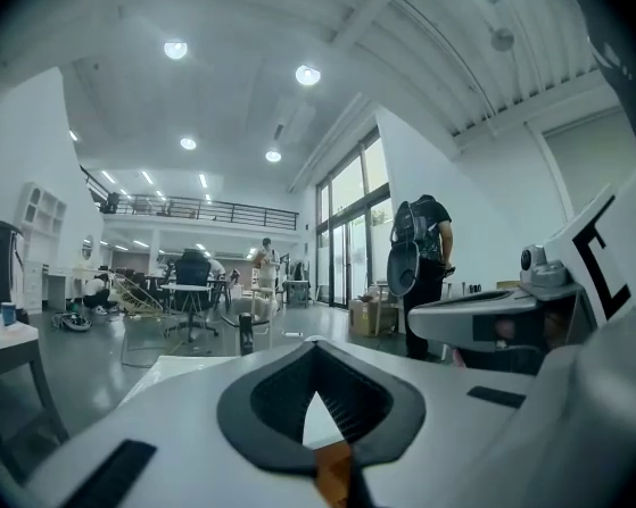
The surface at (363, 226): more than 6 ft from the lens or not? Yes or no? Yes.
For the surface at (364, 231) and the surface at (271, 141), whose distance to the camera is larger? The surface at (271, 141).
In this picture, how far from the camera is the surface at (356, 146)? 14.6 ft.
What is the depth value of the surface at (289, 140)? 16.1 ft.
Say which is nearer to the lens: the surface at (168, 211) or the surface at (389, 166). The surface at (389, 166).
